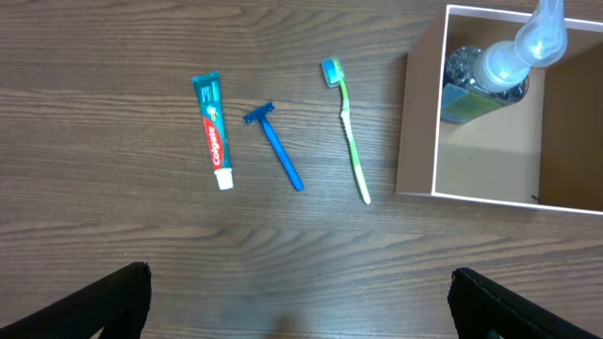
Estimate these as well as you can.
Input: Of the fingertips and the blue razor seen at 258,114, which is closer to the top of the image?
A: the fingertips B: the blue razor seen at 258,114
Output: B: the blue razor seen at 258,114
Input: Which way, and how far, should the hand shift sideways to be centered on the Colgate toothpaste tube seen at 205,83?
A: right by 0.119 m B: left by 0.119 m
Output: B: left by 0.119 m
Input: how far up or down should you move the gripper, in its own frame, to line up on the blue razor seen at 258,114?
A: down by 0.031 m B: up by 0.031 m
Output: A: down by 0.031 m
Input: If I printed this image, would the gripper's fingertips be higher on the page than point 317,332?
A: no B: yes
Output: B: yes
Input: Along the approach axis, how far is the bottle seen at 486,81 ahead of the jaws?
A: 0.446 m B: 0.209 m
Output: B: 0.209 m
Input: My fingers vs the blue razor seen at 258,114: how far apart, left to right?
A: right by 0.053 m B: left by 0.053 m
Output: B: left by 0.053 m
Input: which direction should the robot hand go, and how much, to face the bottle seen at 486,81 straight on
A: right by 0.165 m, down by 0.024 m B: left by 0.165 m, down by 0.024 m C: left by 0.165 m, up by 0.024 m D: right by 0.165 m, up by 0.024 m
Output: D: right by 0.165 m, up by 0.024 m
